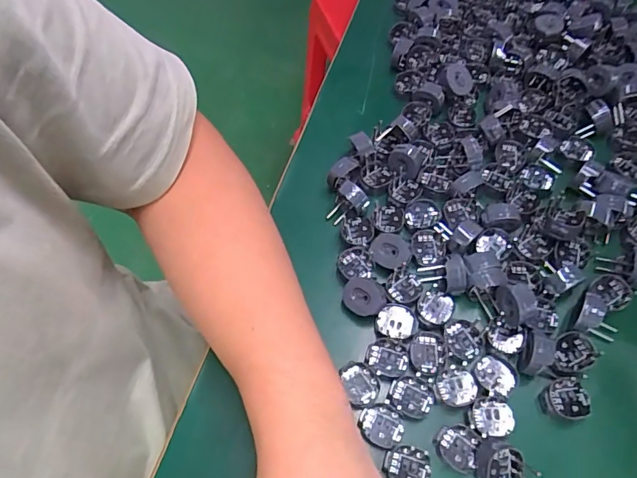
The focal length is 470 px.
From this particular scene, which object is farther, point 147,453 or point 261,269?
point 147,453

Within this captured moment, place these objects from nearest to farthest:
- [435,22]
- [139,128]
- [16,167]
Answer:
1. [16,167]
2. [139,128]
3. [435,22]

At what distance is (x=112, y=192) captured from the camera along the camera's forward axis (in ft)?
1.020

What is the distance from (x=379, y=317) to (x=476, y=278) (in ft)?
0.243

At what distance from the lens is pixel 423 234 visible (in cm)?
36.1

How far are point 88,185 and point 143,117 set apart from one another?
59 millimetres

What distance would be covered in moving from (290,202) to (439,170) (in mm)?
127

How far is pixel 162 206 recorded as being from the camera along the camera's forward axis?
0.314m

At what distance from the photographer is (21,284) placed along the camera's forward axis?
9.07 inches

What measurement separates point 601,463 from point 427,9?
409mm

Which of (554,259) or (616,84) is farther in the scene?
(616,84)

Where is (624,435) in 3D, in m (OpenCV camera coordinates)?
(0.194, 0.125, 0.298)

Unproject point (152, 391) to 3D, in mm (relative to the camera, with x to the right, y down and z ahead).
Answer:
(-127, 116, 358)

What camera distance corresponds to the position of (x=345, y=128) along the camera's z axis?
42.6cm

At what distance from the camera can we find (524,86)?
0.422m

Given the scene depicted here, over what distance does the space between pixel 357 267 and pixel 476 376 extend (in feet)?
0.361

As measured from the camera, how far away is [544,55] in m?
0.425

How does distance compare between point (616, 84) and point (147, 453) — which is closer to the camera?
point (147, 453)

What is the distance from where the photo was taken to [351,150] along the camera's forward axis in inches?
16.10

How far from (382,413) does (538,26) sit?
37.6 centimetres

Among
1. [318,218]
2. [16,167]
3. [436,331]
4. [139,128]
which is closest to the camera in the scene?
[16,167]

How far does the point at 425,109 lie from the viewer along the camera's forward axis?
0.414 meters

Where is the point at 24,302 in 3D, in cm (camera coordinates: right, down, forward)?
(-14.7, 3.2, 23.4)
